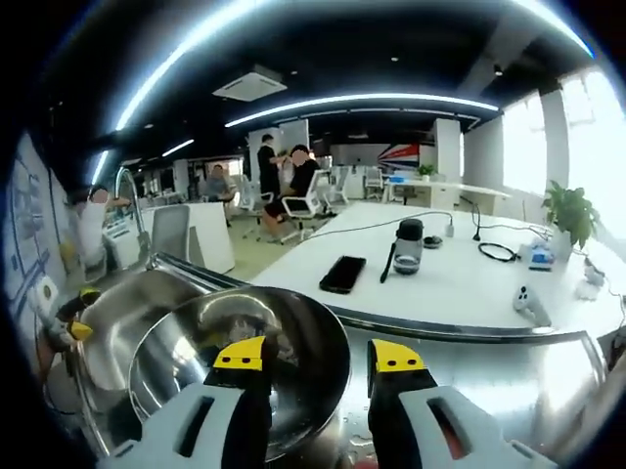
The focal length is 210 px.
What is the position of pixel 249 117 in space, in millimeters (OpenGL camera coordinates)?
(-1629, 2715, -3791)

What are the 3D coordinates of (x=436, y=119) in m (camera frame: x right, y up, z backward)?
(2.839, 3.037, -3.988)

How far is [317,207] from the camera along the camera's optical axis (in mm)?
2607

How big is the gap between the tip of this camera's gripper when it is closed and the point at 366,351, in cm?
14.0

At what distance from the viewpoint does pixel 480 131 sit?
3391 mm

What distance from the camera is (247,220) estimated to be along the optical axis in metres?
4.111

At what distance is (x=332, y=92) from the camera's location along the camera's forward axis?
3270 mm

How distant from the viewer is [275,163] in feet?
10.695

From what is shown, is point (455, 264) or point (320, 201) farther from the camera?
point (320, 201)

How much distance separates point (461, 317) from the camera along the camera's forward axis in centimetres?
31.7

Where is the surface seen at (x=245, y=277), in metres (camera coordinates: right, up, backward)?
(-0.794, -0.386, -1.996)

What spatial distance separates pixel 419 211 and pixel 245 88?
3145 millimetres

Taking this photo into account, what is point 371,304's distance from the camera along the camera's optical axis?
392mm

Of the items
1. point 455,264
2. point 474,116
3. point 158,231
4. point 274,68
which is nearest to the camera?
point 455,264

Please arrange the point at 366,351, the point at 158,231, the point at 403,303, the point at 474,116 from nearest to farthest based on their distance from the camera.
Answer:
the point at 366,351 → the point at 403,303 → the point at 158,231 → the point at 474,116

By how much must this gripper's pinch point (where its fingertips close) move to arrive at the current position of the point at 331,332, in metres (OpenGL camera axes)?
(-0.005, -0.022, -0.034)

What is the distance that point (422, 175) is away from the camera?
12.188 ft

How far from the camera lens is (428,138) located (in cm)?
451.9

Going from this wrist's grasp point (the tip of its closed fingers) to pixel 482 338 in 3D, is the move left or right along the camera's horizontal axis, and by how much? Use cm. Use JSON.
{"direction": "right", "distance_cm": 21.1}

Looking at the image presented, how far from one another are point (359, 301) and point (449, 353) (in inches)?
8.69

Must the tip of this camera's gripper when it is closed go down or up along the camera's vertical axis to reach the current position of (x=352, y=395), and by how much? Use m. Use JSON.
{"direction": "down", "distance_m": 0.109}

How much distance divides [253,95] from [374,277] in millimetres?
3678

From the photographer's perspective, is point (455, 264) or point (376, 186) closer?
point (455, 264)

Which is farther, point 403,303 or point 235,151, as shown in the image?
point 235,151

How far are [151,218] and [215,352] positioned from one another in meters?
1.939

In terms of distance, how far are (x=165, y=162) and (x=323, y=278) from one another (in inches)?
256.51

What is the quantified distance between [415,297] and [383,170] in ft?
17.325
